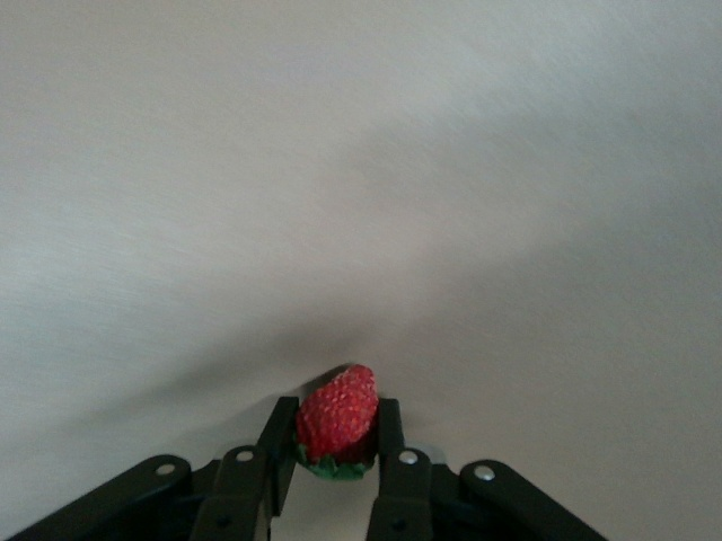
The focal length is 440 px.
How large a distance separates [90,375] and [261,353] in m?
0.063

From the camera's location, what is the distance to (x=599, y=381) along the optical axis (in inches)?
6.50

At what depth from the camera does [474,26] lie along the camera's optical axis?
5.66 inches

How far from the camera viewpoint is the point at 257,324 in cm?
15.7

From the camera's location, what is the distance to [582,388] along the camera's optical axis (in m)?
0.165

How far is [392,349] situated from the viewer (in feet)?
0.526

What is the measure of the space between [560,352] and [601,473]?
0.054m

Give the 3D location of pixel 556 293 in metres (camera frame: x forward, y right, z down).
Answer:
(0.159, 0.070, 0.007)

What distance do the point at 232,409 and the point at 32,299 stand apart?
81 millimetres

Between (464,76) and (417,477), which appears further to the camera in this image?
(464,76)

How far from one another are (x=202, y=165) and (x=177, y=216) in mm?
20

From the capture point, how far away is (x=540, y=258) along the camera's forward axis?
0.157 m

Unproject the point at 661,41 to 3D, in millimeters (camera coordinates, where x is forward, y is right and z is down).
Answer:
(147, 100, -79)

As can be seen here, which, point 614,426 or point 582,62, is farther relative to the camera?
point 614,426

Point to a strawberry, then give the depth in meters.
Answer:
(335, 414), 0.138 meters

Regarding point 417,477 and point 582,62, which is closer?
point 417,477

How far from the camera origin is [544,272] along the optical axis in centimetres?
15.8

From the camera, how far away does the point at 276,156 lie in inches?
5.84
